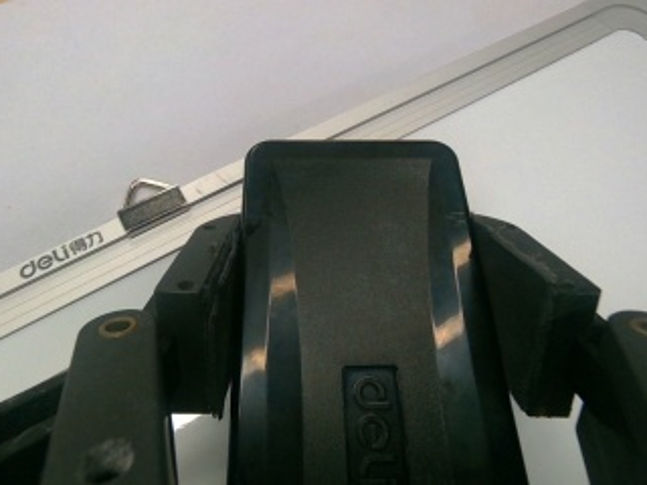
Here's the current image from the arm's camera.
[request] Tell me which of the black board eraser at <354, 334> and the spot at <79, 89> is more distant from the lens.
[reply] spot at <79, 89>
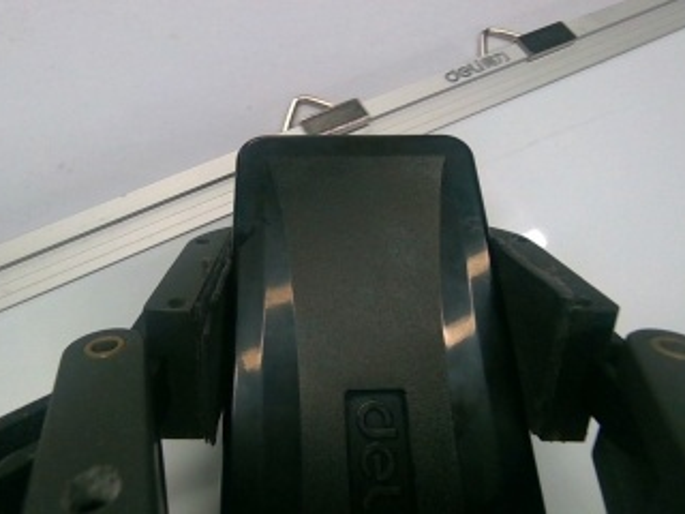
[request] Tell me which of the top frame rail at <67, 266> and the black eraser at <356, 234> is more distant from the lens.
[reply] top frame rail
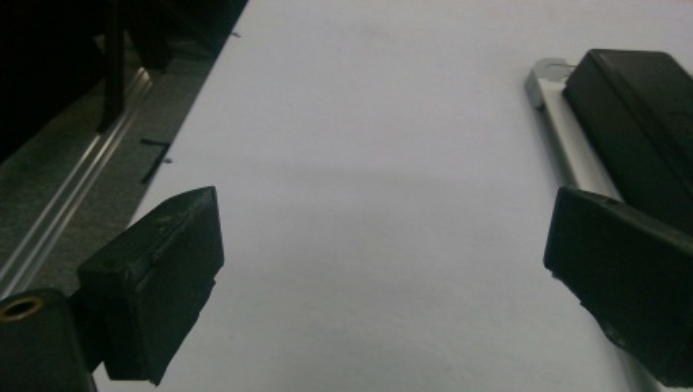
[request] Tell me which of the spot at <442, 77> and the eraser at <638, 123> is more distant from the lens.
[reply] spot at <442, 77>
